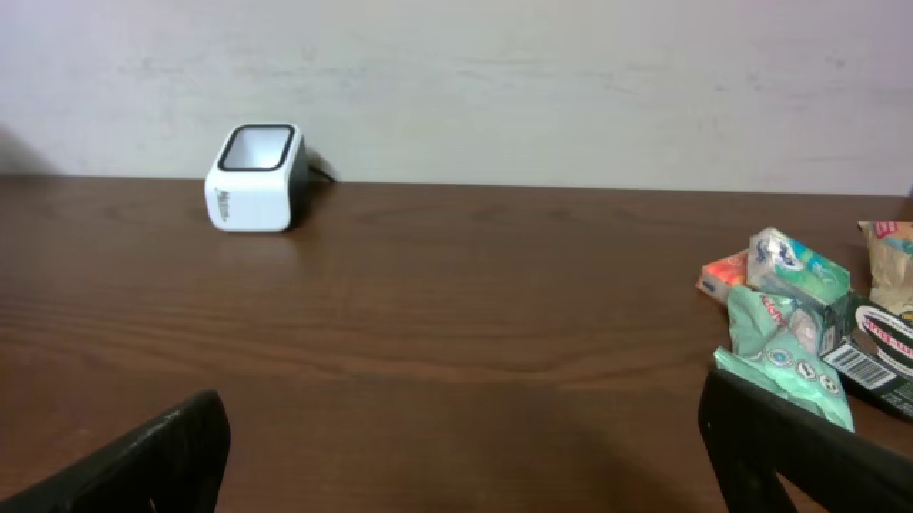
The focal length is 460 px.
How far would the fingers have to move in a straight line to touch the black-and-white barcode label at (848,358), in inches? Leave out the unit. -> 12.1
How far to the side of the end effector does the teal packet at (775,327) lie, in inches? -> right 8.7
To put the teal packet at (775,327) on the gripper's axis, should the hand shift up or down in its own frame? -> down
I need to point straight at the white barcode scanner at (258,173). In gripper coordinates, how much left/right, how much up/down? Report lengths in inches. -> left 7.9, down 1.9
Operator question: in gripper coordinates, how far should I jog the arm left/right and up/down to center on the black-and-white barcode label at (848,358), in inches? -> right 9.5, down 4.1
